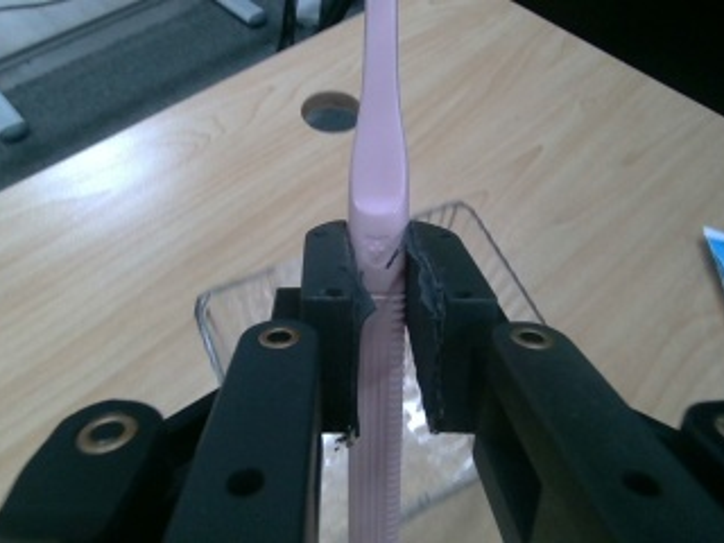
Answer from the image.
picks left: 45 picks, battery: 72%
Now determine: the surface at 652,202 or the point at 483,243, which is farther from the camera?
The surface at 652,202.
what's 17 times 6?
102
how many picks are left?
There are 45 picks left.
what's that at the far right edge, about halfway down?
a blue and white item, mostly cut off
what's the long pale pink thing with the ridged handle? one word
Toothbrush
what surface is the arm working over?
a light wood desk
